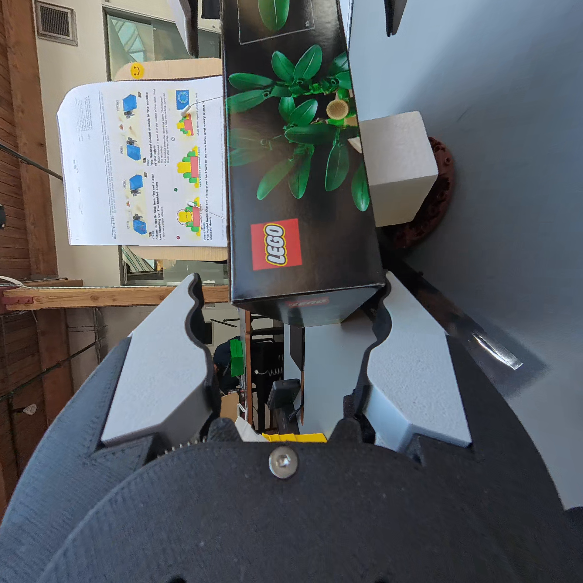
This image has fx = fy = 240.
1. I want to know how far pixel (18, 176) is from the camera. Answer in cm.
It's 315.3 centimeters away.
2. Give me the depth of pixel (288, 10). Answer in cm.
It's about 11.9 centimeters away.
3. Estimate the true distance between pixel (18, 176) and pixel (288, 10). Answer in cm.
Roughly 483.2 centimeters.
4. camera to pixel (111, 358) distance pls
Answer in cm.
The camera is 7.8 centimeters from pixel (111, 358).
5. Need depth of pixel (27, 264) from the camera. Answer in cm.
About 325.8 centimeters.
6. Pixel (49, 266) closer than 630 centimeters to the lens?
yes
